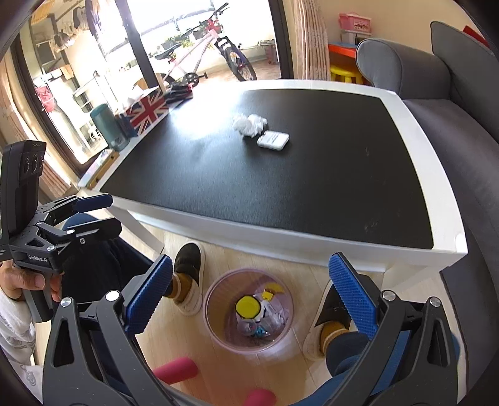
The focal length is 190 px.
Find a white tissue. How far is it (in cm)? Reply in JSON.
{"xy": [250, 126], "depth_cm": 33.1}
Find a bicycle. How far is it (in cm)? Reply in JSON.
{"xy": [233, 55], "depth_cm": 137.5}
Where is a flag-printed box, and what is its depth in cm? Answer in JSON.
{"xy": [141, 117], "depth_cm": 47.7}
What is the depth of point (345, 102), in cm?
38.0
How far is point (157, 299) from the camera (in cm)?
8.4
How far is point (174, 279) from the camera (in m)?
0.509
